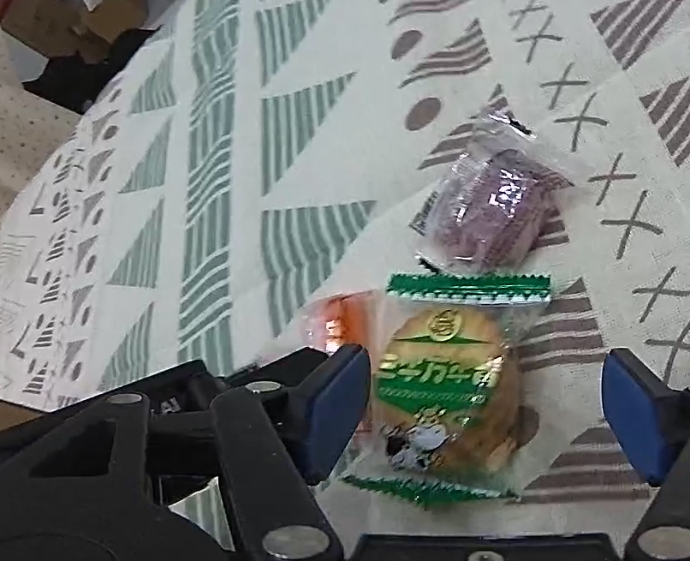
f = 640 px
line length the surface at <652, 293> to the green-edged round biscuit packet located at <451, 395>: 6.8 centimetres.
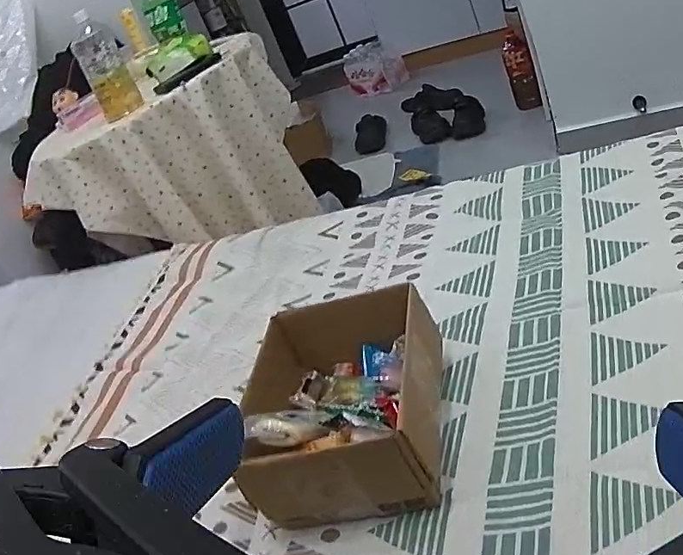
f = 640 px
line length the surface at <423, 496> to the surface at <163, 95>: 94.4 centimetres.
